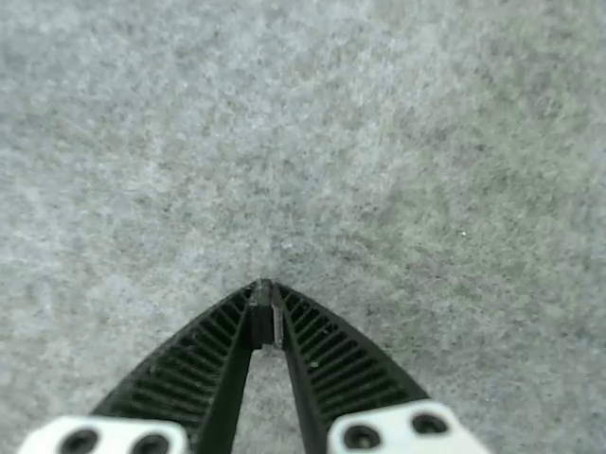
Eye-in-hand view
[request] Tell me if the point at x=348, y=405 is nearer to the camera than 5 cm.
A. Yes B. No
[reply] B
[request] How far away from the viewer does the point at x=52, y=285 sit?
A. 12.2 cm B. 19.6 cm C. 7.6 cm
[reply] A
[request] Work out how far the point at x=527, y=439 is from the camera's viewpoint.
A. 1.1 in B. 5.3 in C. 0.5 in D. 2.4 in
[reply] B
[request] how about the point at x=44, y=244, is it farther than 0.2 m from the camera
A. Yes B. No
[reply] B
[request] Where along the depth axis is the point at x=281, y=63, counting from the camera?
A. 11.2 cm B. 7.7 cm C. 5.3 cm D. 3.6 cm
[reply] A
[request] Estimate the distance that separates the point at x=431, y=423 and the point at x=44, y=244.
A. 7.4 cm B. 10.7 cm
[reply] B
